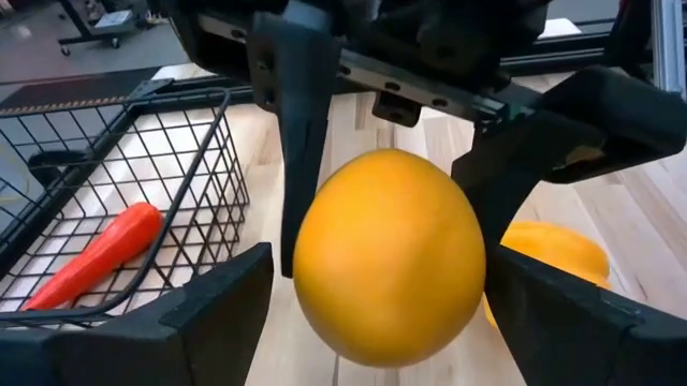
(1) Estimate the distance between the camera and the spot at (505, 254).
1) 2.2 inches
2) 1.3 inches
3) 3.7 inches
Solution: 3)
(2) Could you estimate how much farther the spot at (283, 89) is from the camera than the spot at (405, 314)?
1) 0.3 inches
2) 1.8 inches
3) 1.0 inches
4) 0.6 inches
Solution: 3)
(3) Tell me: the spot at (549, 115) or the spot at (237, 249), which is nearer the camera?
1) the spot at (237, 249)
2) the spot at (549, 115)
Solution: 2)
